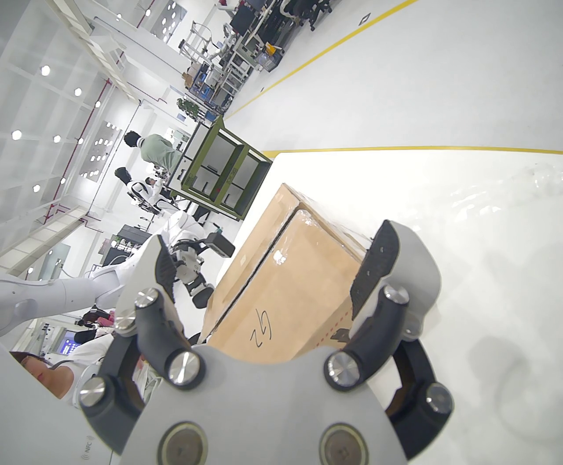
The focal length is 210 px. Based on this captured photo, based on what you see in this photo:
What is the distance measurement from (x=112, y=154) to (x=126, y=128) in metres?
0.802

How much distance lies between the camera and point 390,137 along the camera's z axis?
3.811 ft

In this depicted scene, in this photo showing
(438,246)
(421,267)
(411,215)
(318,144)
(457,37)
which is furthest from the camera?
(318,144)

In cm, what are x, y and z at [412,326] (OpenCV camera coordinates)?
(5.0, 3.6, 7.0)

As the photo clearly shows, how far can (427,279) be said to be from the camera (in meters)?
0.074

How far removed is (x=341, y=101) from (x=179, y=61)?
193.93 inches

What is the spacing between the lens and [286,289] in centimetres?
26.2

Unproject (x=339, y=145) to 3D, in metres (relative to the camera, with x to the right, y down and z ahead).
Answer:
(0.490, -0.561, 1.500)

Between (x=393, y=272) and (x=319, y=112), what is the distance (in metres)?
2.138

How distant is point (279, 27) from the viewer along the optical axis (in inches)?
129.99

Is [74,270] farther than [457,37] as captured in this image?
Yes

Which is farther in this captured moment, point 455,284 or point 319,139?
point 319,139

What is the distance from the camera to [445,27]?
1.098 meters

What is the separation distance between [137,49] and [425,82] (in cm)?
594.4

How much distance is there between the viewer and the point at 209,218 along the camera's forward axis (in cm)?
322.3

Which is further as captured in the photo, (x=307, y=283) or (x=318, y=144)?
(x=318, y=144)

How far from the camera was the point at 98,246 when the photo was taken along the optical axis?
510.4 centimetres

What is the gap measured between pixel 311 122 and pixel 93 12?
5577mm

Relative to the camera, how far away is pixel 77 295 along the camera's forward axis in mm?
508

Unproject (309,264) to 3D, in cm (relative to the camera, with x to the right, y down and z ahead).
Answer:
(4.4, 4.9, 24.4)

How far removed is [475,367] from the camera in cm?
20.5

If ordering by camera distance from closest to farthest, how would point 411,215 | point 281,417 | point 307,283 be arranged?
point 281,417 → point 307,283 → point 411,215

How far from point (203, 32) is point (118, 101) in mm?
2919
